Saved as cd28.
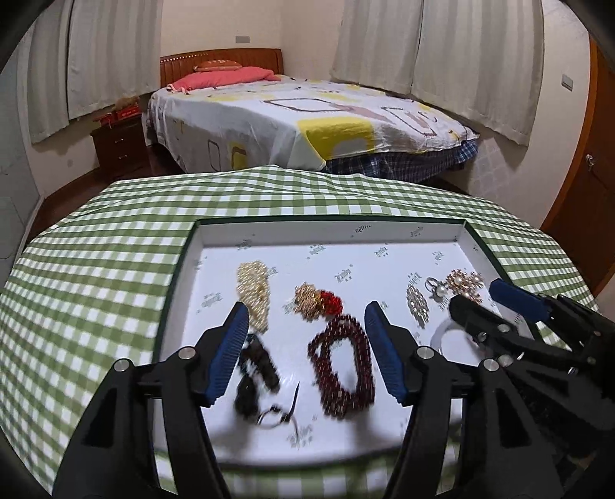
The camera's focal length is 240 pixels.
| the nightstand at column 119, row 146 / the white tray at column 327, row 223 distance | 2005 millimetres. |
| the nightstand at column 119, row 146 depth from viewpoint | 1307 millimetres. |
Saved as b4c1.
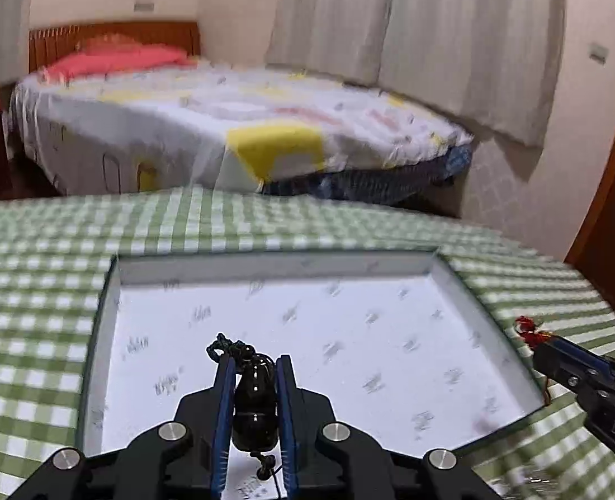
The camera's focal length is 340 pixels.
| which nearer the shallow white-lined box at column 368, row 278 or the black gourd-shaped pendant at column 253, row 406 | The black gourd-shaped pendant. |
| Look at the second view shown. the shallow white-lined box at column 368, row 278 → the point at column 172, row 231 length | 218 millimetres. |
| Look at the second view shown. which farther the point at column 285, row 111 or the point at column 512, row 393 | The point at column 285, row 111. |
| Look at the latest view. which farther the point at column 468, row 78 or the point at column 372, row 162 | The point at column 468, row 78. |
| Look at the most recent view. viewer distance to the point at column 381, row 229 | 508 millimetres. |
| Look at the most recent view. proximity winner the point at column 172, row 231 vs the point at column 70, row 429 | The point at column 70, row 429. |
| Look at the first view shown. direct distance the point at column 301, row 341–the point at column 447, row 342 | 132 millimetres. |
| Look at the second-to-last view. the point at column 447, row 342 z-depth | 175 millimetres. |
